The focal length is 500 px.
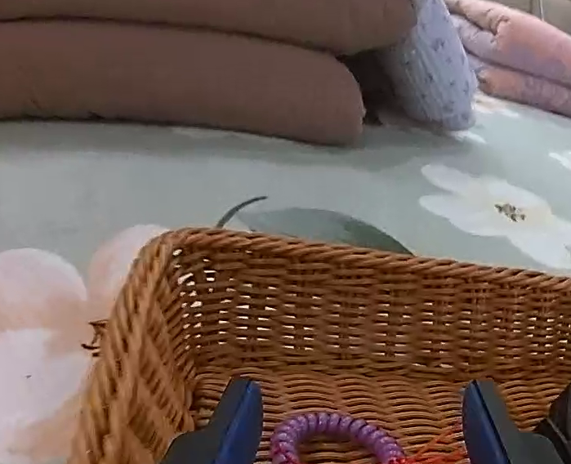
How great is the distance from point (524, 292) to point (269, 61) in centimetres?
37.2

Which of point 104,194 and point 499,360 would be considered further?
point 104,194

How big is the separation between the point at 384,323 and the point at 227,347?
0.080 m

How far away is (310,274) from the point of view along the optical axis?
0.241 m

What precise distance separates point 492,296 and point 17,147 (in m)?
0.427

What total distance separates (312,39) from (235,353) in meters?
0.403

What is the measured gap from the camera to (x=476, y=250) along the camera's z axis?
1.337 feet

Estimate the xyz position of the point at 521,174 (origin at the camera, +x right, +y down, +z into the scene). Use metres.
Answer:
(0.315, -0.081, 0.624)

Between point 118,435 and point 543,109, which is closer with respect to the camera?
point 118,435

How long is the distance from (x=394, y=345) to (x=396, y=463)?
3.71 inches

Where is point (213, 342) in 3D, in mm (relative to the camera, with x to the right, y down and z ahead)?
(-36, 53, 240)

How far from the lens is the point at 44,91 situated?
18.35 inches

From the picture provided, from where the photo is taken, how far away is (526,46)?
3.447ft

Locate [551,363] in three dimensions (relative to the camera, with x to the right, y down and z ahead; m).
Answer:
(0.157, 0.078, 0.264)

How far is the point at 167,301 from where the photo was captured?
8.32 inches

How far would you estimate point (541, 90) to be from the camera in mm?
1109

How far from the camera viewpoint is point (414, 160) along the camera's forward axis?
0.575m

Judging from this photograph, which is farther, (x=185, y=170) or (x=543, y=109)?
(x=543, y=109)

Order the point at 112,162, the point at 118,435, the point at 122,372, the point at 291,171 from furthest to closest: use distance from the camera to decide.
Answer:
1. the point at 291,171
2. the point at 112,162
3. the point at 122,372
4. the point at 118,435

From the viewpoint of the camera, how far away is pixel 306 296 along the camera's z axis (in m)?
0.242

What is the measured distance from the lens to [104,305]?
27.5 cm

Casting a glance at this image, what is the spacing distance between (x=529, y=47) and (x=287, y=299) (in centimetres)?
110.1

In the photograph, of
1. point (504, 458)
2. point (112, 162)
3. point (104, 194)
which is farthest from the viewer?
point (112, 162)
